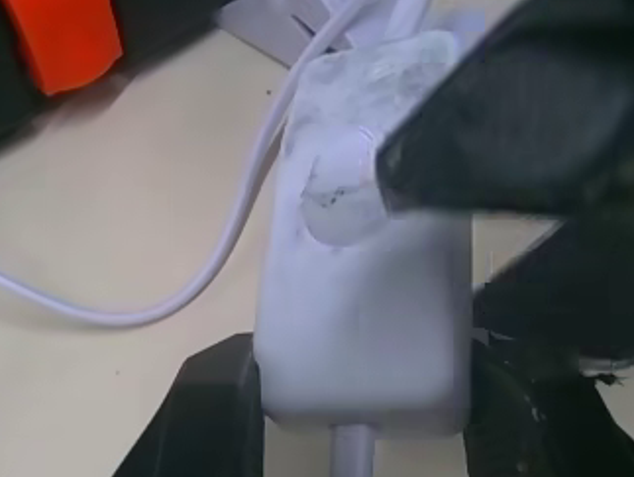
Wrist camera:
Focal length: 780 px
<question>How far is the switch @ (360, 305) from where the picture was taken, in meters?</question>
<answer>Roughly 0.087 meters from the viewpoint.</answer>
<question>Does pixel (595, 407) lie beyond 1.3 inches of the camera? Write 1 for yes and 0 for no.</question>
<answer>1</answer>
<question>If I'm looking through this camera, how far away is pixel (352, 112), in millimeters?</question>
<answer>I'd say 102 millimeters.</answer>
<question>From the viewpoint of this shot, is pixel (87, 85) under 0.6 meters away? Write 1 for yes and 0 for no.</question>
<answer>1</answer>
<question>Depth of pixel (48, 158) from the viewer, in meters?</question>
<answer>The camera is 0.225 meters from pixel (48, 158).</answer>
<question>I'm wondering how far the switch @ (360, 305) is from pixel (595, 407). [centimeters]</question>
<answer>Roughly 2.7 centimeters.</answer>
